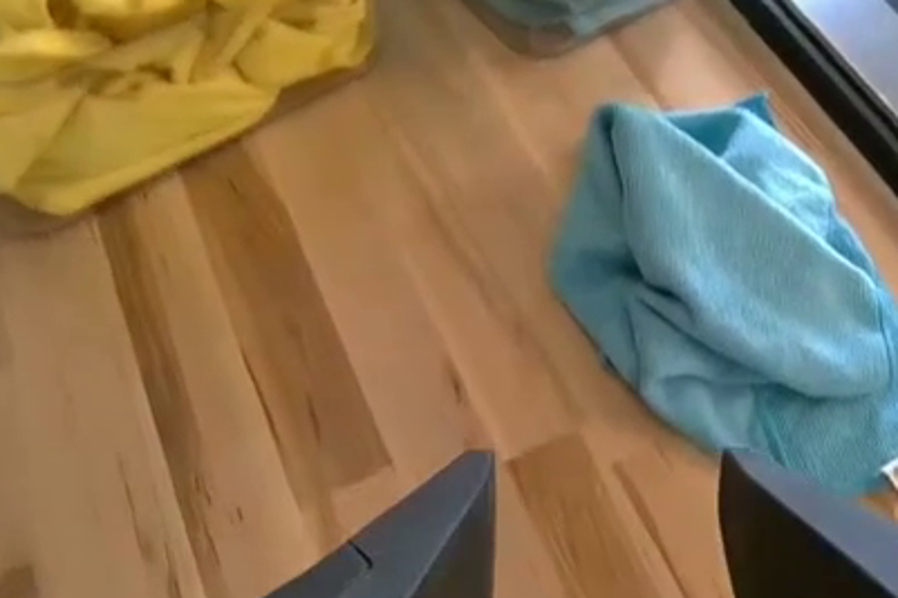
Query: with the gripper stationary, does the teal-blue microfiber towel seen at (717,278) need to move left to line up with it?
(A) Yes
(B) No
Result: (A)
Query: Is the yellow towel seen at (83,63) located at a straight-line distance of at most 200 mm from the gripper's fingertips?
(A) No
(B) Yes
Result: (A)
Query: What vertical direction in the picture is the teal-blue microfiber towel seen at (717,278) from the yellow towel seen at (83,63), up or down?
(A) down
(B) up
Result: (A)
